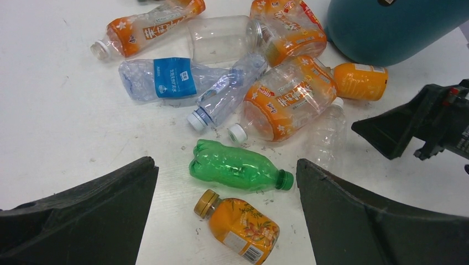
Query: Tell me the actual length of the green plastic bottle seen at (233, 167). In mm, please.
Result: 155 millimetres.
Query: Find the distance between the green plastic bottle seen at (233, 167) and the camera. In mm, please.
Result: 344 millimetres.
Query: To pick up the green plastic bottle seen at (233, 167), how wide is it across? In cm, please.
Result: 5.7 centimetres.
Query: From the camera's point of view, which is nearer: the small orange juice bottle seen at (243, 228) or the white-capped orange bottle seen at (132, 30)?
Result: The small orange juice bottle.
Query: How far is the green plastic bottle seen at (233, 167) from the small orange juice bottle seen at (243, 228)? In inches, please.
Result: 3.3 inches.
